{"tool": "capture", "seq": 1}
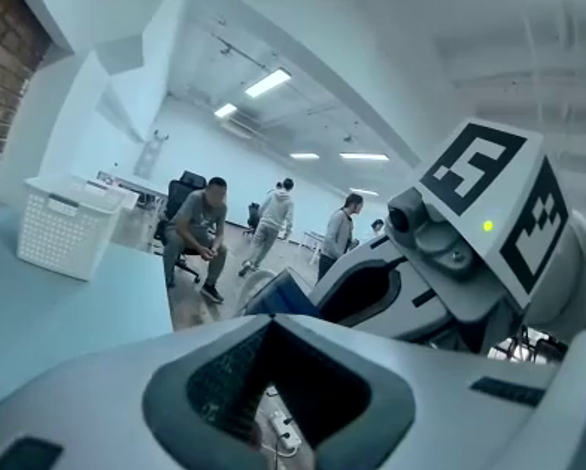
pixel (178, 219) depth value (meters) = 1.92
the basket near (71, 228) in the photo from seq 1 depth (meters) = 0.40
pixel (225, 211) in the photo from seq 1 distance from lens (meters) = 2.19
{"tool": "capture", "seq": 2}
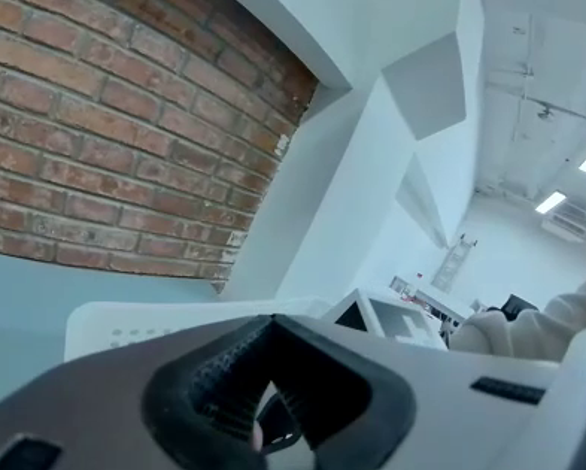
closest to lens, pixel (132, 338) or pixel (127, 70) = pixel (132, 338)
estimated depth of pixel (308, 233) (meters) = 0.55
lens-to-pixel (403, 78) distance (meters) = 0.49
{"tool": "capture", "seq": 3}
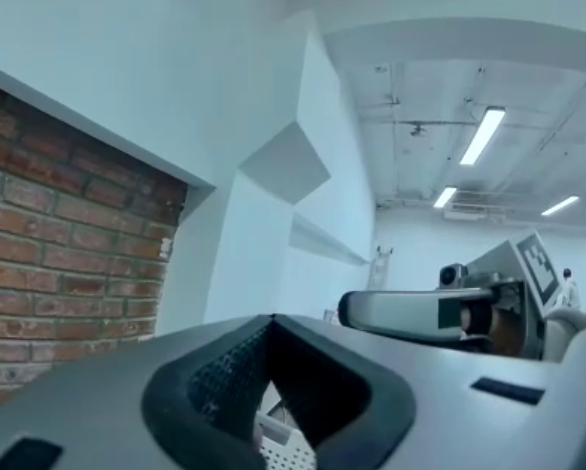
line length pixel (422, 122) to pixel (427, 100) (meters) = 0.32
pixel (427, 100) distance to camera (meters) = 2.09
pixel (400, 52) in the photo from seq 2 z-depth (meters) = 0.43
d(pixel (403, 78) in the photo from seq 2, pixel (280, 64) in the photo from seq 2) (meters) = 0.33
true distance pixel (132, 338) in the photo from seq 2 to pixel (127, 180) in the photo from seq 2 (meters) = 0.36
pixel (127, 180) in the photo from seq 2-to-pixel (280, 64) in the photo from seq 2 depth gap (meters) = 0.10
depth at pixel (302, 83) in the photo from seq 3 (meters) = 0.56
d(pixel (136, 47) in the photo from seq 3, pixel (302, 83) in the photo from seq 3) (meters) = 0.44
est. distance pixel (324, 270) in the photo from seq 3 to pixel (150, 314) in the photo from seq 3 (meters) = 1.85
